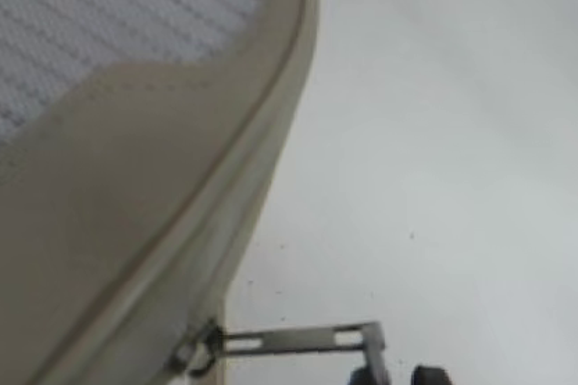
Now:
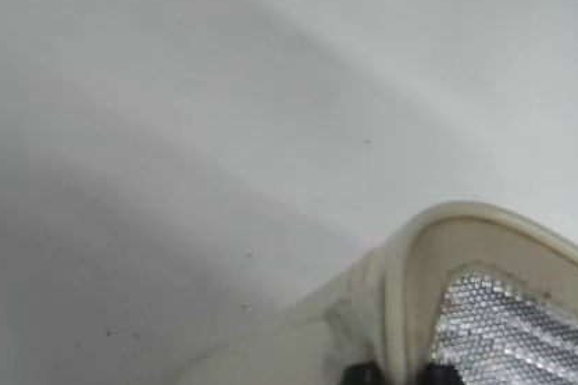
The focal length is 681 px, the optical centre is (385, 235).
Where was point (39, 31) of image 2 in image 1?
out of view
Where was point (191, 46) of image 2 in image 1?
out of view
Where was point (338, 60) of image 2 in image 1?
out of view
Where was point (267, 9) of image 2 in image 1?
out of view
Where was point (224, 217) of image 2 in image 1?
out of view
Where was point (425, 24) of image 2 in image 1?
out of view
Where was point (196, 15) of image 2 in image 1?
out of view
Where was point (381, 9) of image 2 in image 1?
out of view
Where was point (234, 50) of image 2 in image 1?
out of view
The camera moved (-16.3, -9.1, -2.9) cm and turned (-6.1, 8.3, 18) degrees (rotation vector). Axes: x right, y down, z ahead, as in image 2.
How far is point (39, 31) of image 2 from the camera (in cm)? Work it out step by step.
Match in image 1: out of view, so can't triangulate
Depth ~ 25.4 cm
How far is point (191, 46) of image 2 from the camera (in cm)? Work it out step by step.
Match in image 1: out of view, so can't triangulate
Depth ~ 27.7 cm
